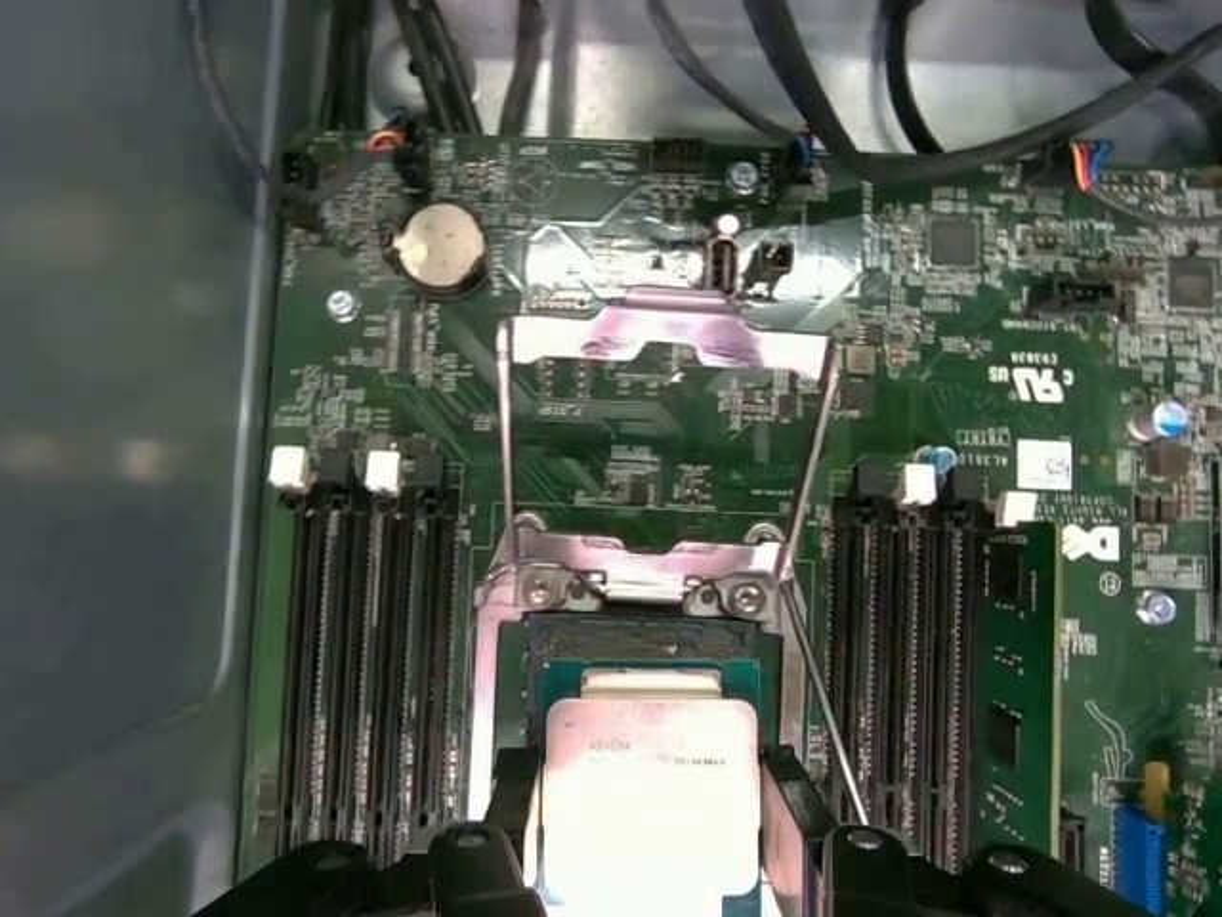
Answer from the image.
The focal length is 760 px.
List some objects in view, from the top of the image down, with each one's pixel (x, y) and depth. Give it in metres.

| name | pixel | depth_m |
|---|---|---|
| black cable | [665, 25] | 0.134 |
| black cable | [896, 35] | 0.193 |
| black cable | [440, 41] | 0.194 |
| black cable | [524, 88] | 0.200 |
| black cable | [802, 94] | 0.146 |
| black cable | [438, 106] | 0.194 |
| black cable | [237, 138] | 0.151 |
| black RAM slot | [310, 524] | 0.173 |
| black RAM slot | [434, 556] | 0.174 |
| green motherboard | [1005, 568] | 0.161 |
| metal CPU socket bracket | [533, 570] | 0.172 |
| black RAM slot | [390, 574] | 0.174 |
| black RAM slot | [848, 581] | 0.174 |
| black RAM slot | [970, 581] | 0.171 |
| black RAM slot | [344, 598] | 0.174 |
| black RAM slot | [888, 627] | 0.173 |
| black RAM slot | [927, 730] | 0.171 |
| blue connector | [1140, 843] | 0.165 |

